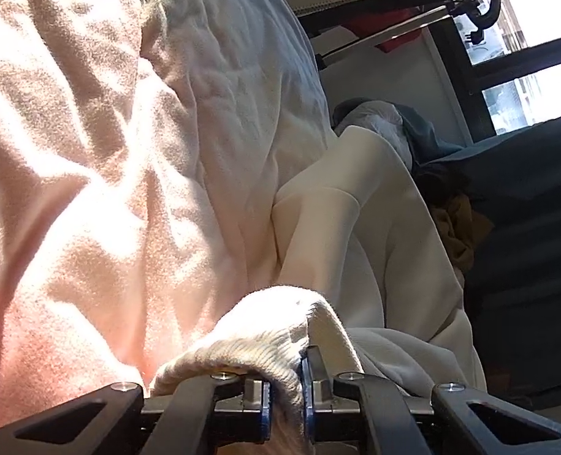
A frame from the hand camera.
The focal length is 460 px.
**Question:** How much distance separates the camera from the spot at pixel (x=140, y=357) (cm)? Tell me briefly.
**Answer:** The depth is 20.3 cm.

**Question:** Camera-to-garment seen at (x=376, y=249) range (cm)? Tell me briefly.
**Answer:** Around 42.5 cm.

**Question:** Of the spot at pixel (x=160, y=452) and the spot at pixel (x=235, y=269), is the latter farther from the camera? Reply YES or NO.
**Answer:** YES.

